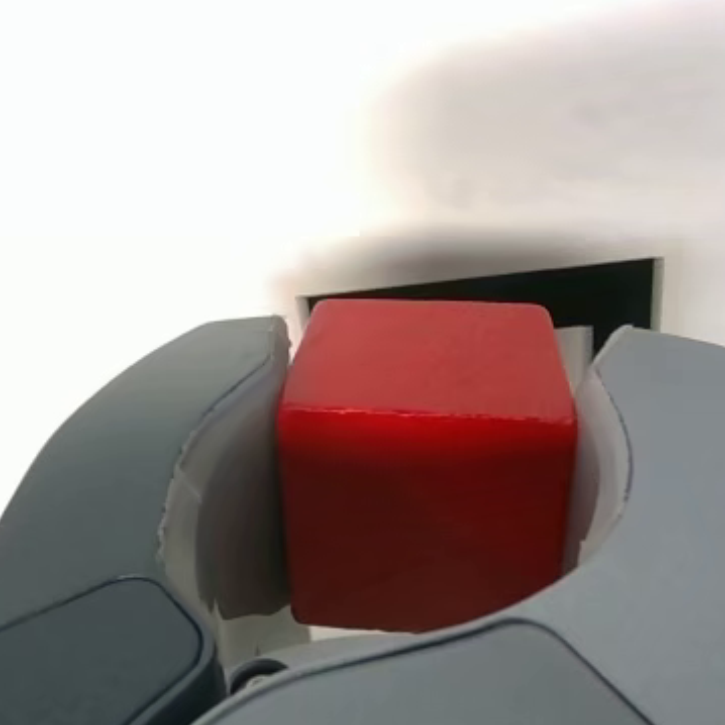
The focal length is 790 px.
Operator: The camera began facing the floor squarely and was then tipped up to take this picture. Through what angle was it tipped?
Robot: 28°.
